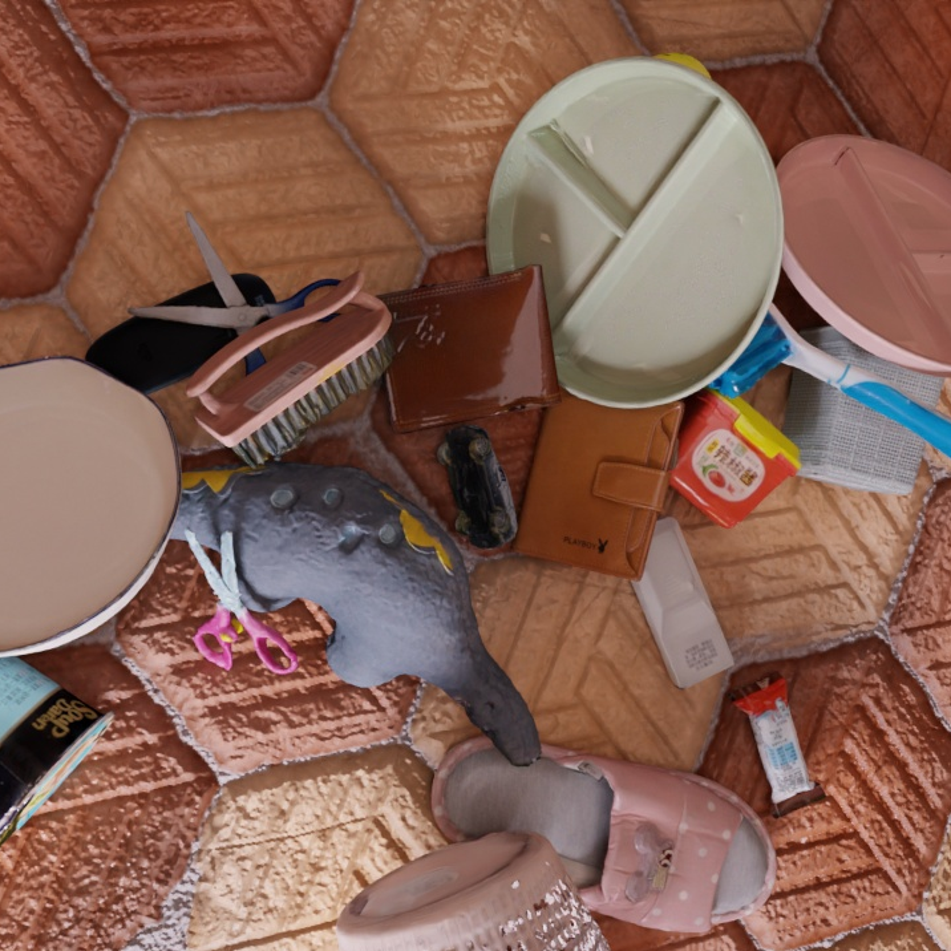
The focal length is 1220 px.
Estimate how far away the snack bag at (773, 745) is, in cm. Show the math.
Endpoints: (760, 681), (804, 805)
True size ~ 10.1 cm
Apparent size = sqrt((804 - 760)**2 + (805 - 681)**2) = 132 px
Distance from the camera = focal length * true size / apparent size = 1220 * 10.1 / 132 = 93.3 cm
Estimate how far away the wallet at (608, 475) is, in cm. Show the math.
Endpoints: (671, 403), (631, 580)
True size ~ 12.9 cm
Apparent size = sqrt((671 - 631)**2 + (580 - 403)**2) = 181 px
Distance from the camera = focal length * true size / apparent size = 1220 * 12.9 / 181 = 87.0 cm
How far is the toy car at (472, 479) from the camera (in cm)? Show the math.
Endpoints: (461, 425), (493, 549)
True size ~ 9.1 cm
Apparent size = sqrt((493 - 461)**2 + (549 - 425)**2) = 128 px
Distance from the camera = focal length * true size / apparent size = 1220 * 9.1 / 128 = 86.7 cm
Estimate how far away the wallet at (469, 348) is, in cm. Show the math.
Endpoints: (385, 372), (552, 342)
True size ~ 11.8 cm
Apparent size = sqrt((552 - 385)**2 + (372 - 342)**2) = 170 px
Distance from the camera = focal length * true size / apparent size = 1220 * 11.8 / 170 = 84.7 cm
